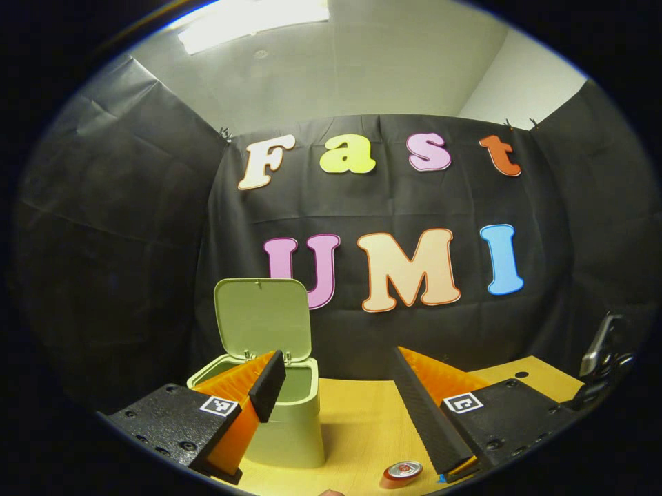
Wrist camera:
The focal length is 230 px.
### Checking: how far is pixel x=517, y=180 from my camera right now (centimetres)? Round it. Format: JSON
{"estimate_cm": 60}

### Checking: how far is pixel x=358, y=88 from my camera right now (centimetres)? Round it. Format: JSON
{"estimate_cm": 154}

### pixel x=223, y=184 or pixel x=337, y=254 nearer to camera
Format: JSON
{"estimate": "pixel x=337, y=254"}

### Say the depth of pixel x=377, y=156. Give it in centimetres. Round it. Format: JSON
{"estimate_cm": 81}

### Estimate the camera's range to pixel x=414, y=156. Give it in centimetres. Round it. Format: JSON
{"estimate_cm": 78}

